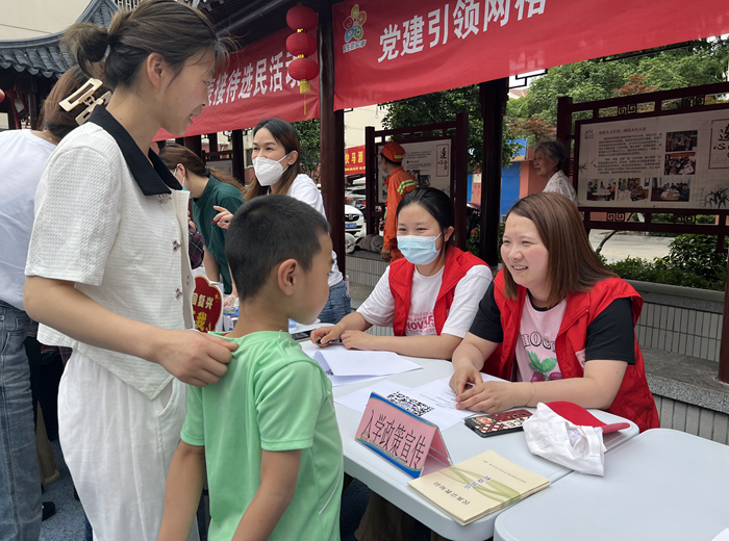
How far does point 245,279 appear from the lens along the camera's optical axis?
915 millimetres

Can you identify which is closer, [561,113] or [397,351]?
[397,351]

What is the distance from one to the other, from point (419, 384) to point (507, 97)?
544 centimetres

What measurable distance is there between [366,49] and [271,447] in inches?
135

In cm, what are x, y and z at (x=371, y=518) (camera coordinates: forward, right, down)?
(198, 3, 101)

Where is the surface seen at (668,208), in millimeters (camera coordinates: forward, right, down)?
(4059, 2545, -520)

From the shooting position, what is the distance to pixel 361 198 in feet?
51.4

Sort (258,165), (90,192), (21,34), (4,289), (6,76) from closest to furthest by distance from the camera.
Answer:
(90,192) → (4,289) → (258,165) → (6,76) → (21,34)

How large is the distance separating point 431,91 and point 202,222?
1.70m

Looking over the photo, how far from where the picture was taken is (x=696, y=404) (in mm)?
2371

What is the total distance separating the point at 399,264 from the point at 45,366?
7.56 feet

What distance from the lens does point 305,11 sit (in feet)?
12.3

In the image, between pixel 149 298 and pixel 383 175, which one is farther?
pixel 383 175

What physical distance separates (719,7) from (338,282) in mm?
2132

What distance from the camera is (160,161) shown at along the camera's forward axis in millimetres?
1208

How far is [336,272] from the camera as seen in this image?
2924 millimetres

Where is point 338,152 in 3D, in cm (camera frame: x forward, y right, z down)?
(443, -23, -108)

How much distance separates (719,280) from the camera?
498 cm

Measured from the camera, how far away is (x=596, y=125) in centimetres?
446

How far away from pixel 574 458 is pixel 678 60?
49.8 ft

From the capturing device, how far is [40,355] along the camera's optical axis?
2408 millimetres

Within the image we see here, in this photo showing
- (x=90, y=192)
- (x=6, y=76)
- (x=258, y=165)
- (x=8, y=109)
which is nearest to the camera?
(x=90, y=192)

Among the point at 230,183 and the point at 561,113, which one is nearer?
the point at 230,183
